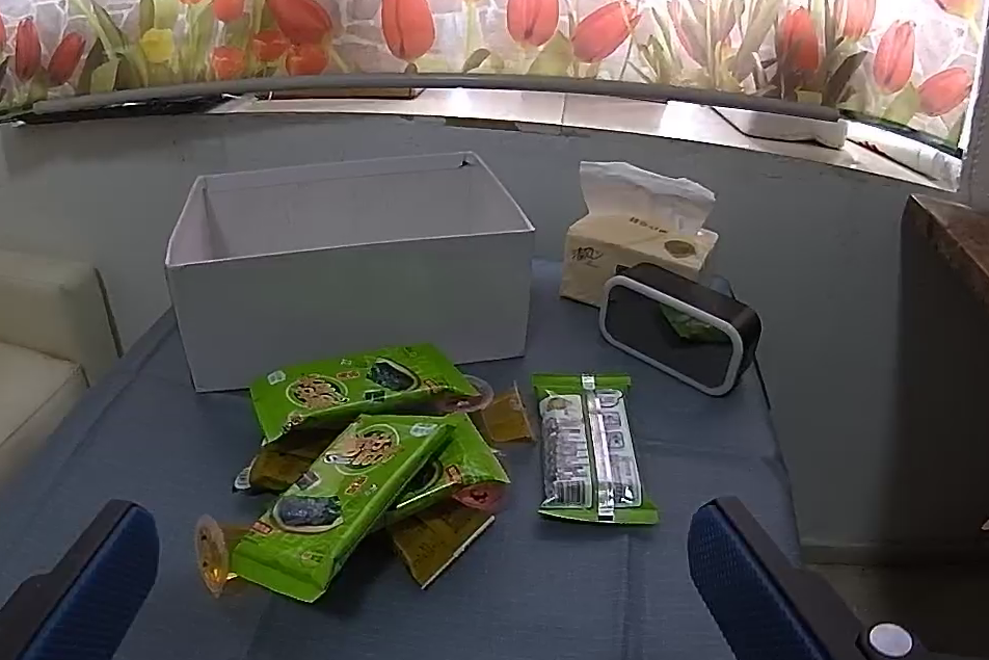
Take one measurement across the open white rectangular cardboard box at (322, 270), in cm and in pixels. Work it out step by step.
Actual span ≈ 28.2 cm
Edge pixels: (169, 287), (533, 248)
Span in the image = sqrt((533 - 169)^2 + (287 - 248)^2) = 366 px
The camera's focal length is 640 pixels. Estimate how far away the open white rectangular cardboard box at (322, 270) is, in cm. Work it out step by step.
Depth = focal length * actual span / span in the image = 640 * 28.2 / 366 = 49.3 cm
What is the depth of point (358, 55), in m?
0.708
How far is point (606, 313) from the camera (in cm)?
55.2
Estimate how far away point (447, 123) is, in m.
0.749
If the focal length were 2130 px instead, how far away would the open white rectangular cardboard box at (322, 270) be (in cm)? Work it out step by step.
Depth = focal length * actual span / span in the image = 2130 * 28.2 / 366 = 164.1 cm
